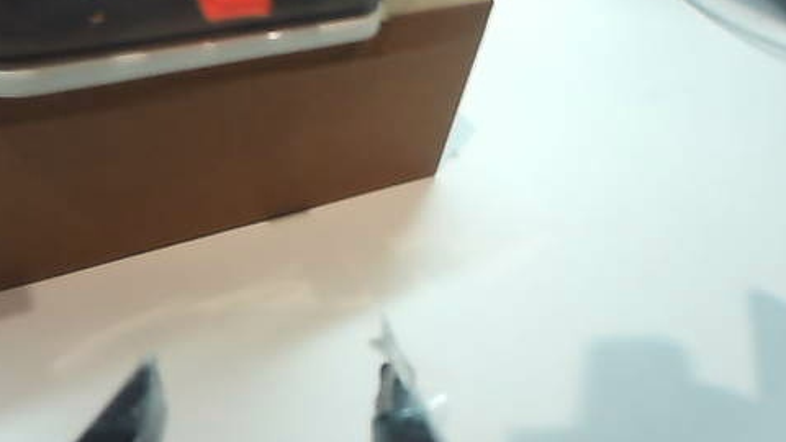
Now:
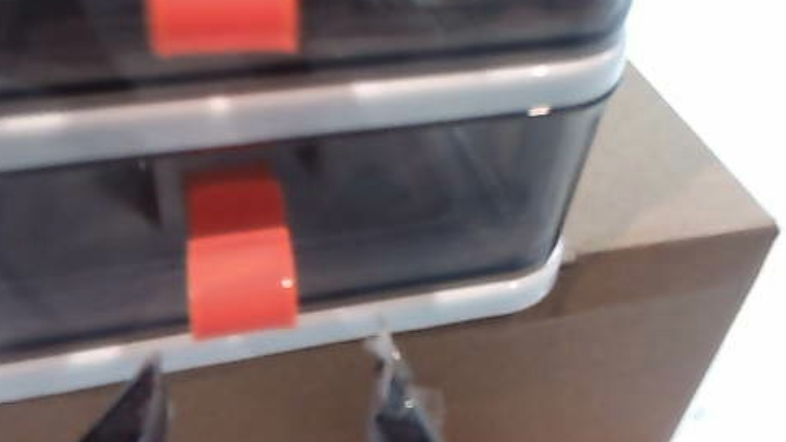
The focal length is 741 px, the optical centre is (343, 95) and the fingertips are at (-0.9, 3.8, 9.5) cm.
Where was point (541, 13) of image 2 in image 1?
out of view
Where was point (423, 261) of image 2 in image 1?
[311, 3]
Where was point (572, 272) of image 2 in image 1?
[386, 27]
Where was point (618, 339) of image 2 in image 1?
[410, 77]
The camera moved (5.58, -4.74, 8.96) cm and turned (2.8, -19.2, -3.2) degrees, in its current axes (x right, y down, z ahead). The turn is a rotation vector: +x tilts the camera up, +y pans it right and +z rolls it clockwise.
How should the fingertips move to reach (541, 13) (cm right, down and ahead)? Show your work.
Same point in image 1: out of view, so can't triangulate
Depth ≈ 12.0 cm
Right of the camera = (x - centre x) × depth / focal length = (541 - 343) × 12.0 / 741 = 3.2 cm
Down from the camera = (y - centre y) × depth / focal length = (13 - 95) × 12.0 / 741 = -1.3 cm
Offset = (right, down, depth) - fingertips = (3.2, -1.3, 12.0) - (-0.9, 3.8, 9.5) = (4.1, -5.1, 2.5) cm
Between the fingers? no
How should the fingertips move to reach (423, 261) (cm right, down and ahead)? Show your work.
Same point in image 1: (311, 3)
Lens distortion: small
Corrected for the turn = (311, 3) rotated by (-2.8, 19.2, 3.2) degrees = (570, 42)
Parallax in y = 42 - 261 = -219 px
Pixels from centre = 42 - 95 = -53 px
Depth = (focal length × move down - pixels from centre × move ahead) / parallax = (741 × (-4.74) - (-53) × 8.96) / (-219) = (-3512.34 - (-474.88)) / (-219) = -3037.46 / (-219) = 13.9 cm
Right of the camera = (x - centre x) × depth / focal length = (423 - 343) × 13.9 / 741 = 1.5 cm
Down from the camera = (y - centre y) × depth / focal length = (261 - 95) × 13.9 / 741 = 3.1 cm
Offset = (right, down, depth) - fingertips = (1.5, 3.1, 13.9) - (-0.9, 3.8, 9.5) = (2.4, -0.7, 4.4) cm
Between the fingers? no
